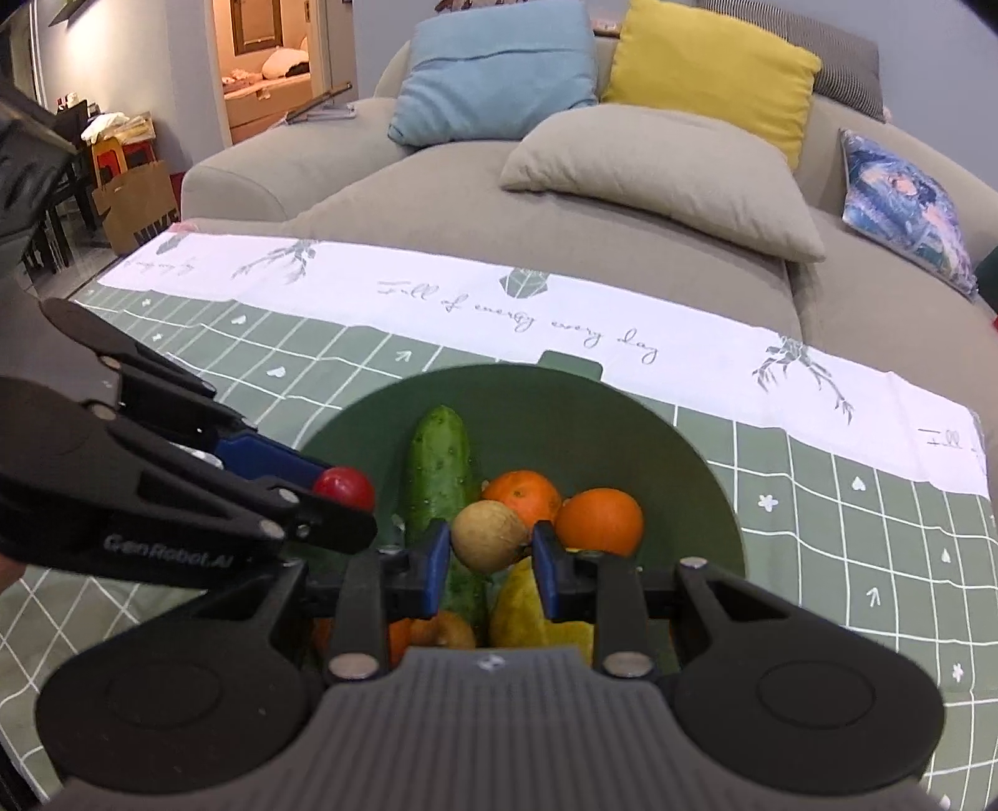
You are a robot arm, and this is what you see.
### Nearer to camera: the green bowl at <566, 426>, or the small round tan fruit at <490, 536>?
small round tan fruit

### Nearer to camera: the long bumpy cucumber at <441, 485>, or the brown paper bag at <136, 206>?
long bumpy cucumber

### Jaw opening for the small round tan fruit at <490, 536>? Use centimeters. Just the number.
2.3

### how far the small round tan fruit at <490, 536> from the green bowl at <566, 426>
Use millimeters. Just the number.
109

